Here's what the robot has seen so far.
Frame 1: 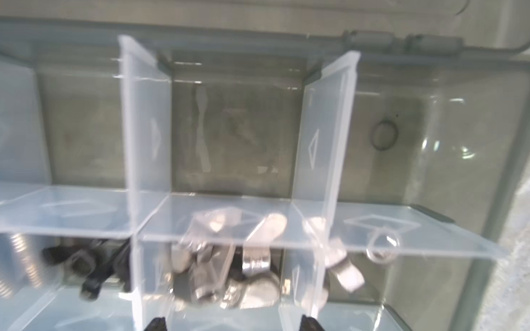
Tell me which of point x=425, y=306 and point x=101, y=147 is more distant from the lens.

point x=425, y=306

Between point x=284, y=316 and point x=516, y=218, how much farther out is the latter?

1.3 inches

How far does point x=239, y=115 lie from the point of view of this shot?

5.3 inches

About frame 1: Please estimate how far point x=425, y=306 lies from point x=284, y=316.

4.1 inches

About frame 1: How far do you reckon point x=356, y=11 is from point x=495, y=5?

2.7 inches

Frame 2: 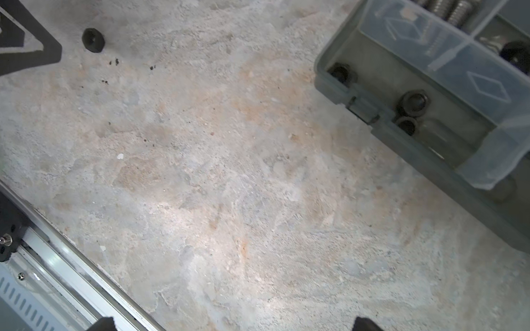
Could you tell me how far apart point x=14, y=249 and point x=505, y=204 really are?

21.7 inches

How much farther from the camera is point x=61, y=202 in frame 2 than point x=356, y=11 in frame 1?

5.5 inches

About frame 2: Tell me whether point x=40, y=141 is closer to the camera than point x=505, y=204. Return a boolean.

false

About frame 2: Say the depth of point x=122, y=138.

10.7 inches

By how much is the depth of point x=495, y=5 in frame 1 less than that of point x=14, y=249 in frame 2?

5.0 inches

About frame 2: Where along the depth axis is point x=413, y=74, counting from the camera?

9.8 inches

